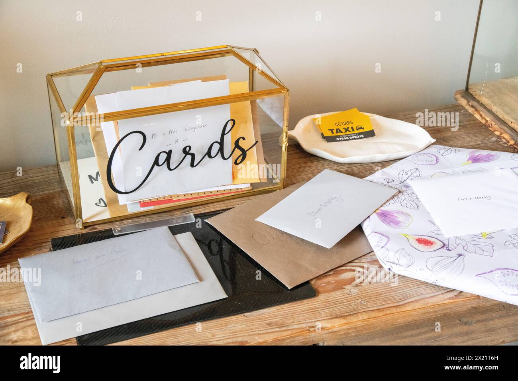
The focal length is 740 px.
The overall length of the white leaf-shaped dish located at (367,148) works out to 0.232 m.
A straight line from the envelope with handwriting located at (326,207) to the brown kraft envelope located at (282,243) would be 0.088 m long.
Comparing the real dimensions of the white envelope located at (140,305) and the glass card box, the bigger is the glass card box.
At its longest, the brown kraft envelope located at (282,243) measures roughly 0.213 m.
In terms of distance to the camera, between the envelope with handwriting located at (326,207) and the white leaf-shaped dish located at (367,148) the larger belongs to the white leaf-shaped dish.
